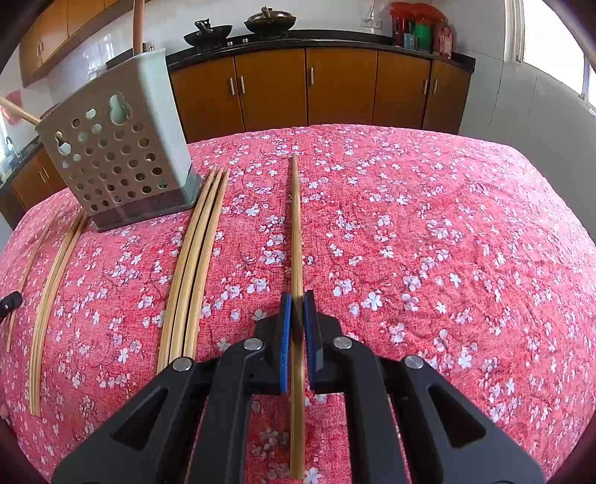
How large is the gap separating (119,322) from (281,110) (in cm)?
131.8

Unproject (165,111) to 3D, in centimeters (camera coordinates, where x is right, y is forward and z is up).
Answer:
(-10.1, 13.4, 10.0)

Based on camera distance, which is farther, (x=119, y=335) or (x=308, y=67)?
(x=308, y=67)

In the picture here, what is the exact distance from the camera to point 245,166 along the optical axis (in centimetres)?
22.7

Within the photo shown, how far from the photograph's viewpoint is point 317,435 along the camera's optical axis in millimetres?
80

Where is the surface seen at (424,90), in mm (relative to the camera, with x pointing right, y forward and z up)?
(805, 1053, 956)

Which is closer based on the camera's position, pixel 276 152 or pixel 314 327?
pixel 314 327

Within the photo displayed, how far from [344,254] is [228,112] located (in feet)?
4.253

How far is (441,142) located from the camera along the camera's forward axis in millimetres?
276

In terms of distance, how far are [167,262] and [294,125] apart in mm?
1304

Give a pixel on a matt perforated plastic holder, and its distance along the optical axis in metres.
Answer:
[115,148], 0.126 metres

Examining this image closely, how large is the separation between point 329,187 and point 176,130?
144 mm

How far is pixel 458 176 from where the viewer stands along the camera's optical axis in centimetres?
21.6

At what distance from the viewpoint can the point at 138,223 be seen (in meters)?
0.182

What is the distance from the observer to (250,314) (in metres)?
0.124

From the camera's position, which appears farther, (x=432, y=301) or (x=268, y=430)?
(x=432, y=301)

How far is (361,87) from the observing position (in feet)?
3.508

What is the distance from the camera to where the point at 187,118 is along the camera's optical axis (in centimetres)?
109.4
